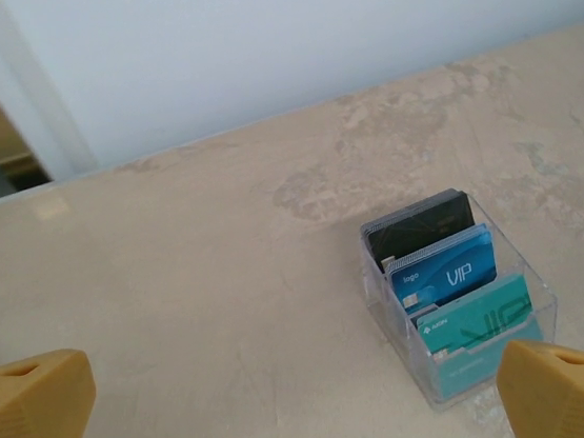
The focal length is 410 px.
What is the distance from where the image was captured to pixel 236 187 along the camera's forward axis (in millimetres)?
454

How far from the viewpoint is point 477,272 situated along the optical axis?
308mm

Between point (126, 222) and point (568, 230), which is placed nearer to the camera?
point (568, 230)

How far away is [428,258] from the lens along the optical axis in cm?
29.2

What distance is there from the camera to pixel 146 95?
523 mm

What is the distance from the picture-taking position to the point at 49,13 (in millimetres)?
421

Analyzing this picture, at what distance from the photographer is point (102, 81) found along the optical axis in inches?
19.37

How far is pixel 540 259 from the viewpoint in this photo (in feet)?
1.176

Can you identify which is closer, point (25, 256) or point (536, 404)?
point (536, 404)

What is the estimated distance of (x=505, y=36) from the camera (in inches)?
26.18

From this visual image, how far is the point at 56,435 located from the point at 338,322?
0.272 meters

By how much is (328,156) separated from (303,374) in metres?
0.252

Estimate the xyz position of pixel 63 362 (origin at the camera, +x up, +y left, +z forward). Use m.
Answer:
(-0.030, 0.048, 0.085)

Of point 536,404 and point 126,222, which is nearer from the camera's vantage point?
point 536,404

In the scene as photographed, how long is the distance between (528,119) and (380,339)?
1.114ft

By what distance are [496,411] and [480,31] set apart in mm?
579

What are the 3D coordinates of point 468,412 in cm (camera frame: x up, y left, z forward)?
(-13.3, -12.2, 28.4)
